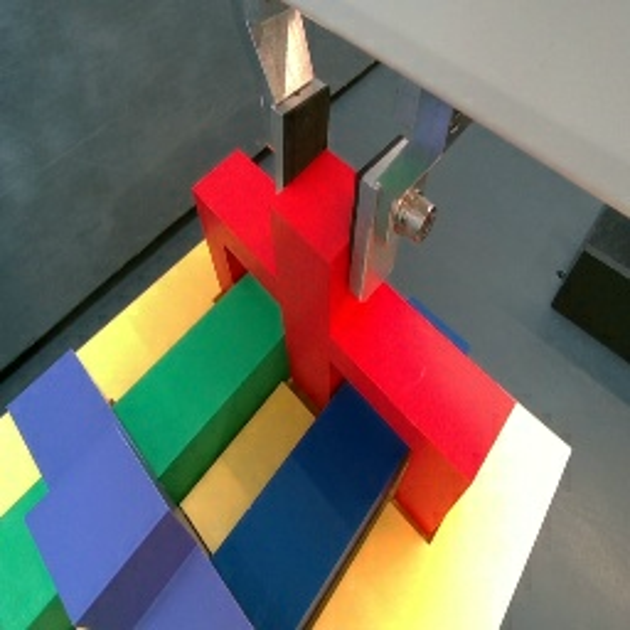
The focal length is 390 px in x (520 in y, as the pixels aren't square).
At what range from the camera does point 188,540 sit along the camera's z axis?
0.436 ft

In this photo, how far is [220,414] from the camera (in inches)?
7.07

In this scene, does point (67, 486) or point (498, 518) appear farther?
point (498, 518)

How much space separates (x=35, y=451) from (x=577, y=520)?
287 mm

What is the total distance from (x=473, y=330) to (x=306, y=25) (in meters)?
0.304

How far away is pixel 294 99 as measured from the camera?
12.5 centimetres

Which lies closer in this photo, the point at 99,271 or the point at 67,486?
the point at 67,486

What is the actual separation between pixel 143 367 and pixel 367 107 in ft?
1.098

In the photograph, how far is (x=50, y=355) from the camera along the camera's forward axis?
0.287 meters

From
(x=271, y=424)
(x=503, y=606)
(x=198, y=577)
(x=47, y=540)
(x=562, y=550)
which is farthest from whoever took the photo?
(x=562, y=550)

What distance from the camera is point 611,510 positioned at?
0.233 metres

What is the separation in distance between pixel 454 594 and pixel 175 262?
27.1 centimetres

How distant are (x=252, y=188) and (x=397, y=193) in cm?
9.5

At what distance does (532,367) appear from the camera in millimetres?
279

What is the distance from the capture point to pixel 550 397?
0.268 metres

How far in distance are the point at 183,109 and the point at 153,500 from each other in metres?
0.297

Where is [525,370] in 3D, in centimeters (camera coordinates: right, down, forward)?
(15.8, 2.9, 27.8)

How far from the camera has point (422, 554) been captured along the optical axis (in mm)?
174

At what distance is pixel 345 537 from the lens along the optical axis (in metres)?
0.152

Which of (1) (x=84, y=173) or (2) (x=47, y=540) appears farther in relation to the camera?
(1) (x=84, y=173)

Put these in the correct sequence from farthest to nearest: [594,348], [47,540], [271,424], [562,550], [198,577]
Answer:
1. [594,348]
2. [562,550]
3. [271,424]
4. [198,577]
5. [47,540]

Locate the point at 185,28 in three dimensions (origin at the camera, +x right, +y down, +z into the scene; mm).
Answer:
(-108, -193, 340)

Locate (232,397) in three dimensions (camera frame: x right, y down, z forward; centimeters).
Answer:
(-3.5, 2.8, 18.2)
